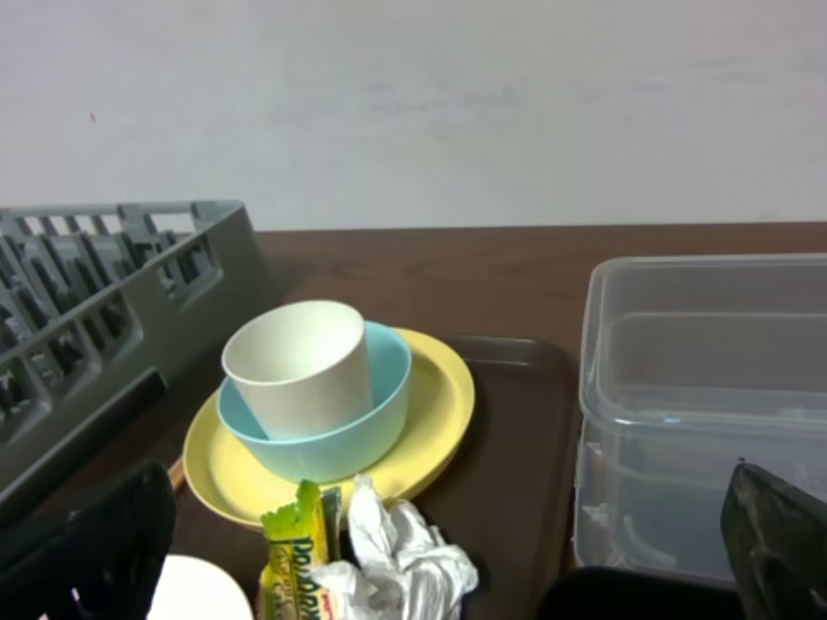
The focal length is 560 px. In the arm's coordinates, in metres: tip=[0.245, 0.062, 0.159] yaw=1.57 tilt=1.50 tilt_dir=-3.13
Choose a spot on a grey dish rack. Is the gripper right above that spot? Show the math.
Grey dish rack: pixel (99, 317)
Spot straight below the gripper: below the picture
Gap right in the picture ~ -0.243 m
Gap up in the picture ~ 0.252 m
Picture right, in the arm's axes = (cos(yaw), sin(yaw)) = (cos(1.57), sin(1.57)) = (0.001, 1.000)
Picture up, in the arm's axes = (-sin(yaw), cos(yaw)) = (-1.000, 0.001)
Move = gap right * picture right + gap up * picture up = -0.243 * (0.001, 1.000) + 0.252 * (-1.000, 0.001) = (-0.252, -0.243) m
New position = tip + move = (0.245, 0.062) + (-0.252, -0.243) = (-0.007, -0.181) m
Distance to move = sqrt((-0.252)**2 + (-0.243)**2) = 0.350 m
Lined up (within 0.02 m)? 0.350 >= 0.02, so no
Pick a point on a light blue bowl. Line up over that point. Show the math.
Light blue bowl: pixel (326, 457)
Spot straight below the gripper: below the picture
Gap right in the picture ~ -0.088 m
Gap up in the picture ~ 0.161 m
Picture right, in the arm's axes = (cos(yaw), sin(yaw)) = (cos(1.57), sin(1.57)) = (0.001, 1.000)
Picture up, in the arm's axes = (-sin(yaw), cos(yaw)) = (-1.000, 0.001)
Move = gap right * picture right + gap up * picture up = -0.088 * (0.001, 1.000) + 0.161 * (-1.000, 0.001) = (-0.161, -0.088) m
New position = tip + move = (0.245, 0.062) + (-0.161, -0.088) = (0.084, -0.026) m
Distance to move = sqrt((-0.161)**2 + (-0.088)**2) = 0.183 m
Lined up to begin with (within 0.02 m)? 0.183 >= 0.02, so no
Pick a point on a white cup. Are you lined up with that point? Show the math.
White cup: pixel (295, 362)
Spot straight below the gripper: below the picture
Gap right in the picture ~ -0.102 m
Gap up in the picture ~ 0.200 m
Picture right, in the arm's axes = (cos(yaw), sin(yaw)) = (cos(1.57), sin(1.57)) = (0.001, 1.000)
Picture up, in the arm's axes = (-sin(yaw), cos(yaw)) = (-1.000, 0.001)
Move = gap right * picture right + gap up * picture up = -0.102 * (0.001, 1.000) + 0.200 * (-1.000, 0.001) = (-0.200, -0.102) m
New position = tip + move = (0.245, 0.062) + (-0.200, -0.102) = (0.045, -0.040) m
Distance to move = sqrt((-0.200)**2 + (-0.102)**2) = 0.225 m
Lined up (within 0.02 m)? 0.225 >= 0.02, so no
